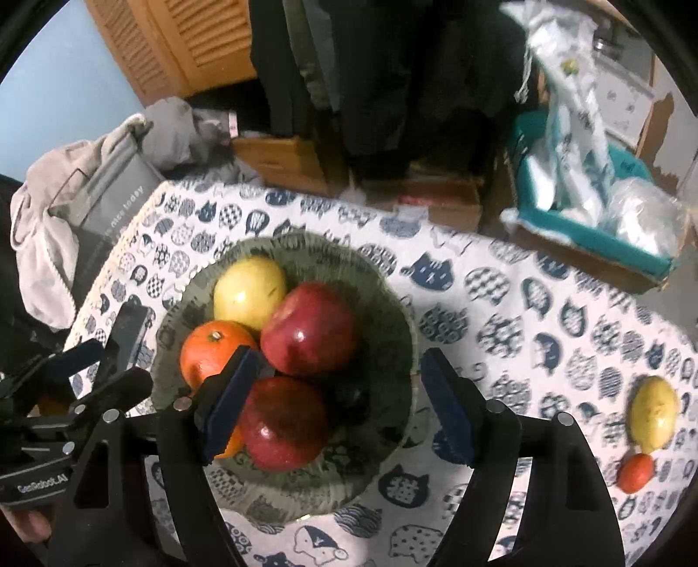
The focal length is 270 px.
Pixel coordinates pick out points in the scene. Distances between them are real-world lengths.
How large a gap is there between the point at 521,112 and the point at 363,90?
28.9cm

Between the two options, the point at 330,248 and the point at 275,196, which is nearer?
the point at 330,248

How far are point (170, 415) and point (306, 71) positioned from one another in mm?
491

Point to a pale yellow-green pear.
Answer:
(249, 290)

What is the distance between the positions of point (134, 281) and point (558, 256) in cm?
63.7

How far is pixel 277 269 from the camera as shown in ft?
0.747

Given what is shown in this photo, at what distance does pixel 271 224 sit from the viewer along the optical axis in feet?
0.963

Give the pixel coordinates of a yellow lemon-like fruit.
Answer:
(655, 415)

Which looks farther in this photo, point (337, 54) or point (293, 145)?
point (293, 145)

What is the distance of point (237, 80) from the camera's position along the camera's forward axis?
0.496m

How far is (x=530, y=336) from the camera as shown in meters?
0.174

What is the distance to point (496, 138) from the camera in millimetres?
357

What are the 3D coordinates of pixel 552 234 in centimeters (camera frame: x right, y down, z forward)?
(28.8, -6.4, 27.2)

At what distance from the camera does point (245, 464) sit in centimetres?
19.8

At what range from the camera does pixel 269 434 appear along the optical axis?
0.485 feet

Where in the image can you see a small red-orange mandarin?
[637,473]

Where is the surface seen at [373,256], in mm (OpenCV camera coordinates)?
(34, -24, 254)

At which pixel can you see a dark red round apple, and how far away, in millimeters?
(284,421), 151 millimeters

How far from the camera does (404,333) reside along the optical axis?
0.179 metres

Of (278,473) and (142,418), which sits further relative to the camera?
(278,473)

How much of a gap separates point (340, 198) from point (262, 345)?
0.688 m
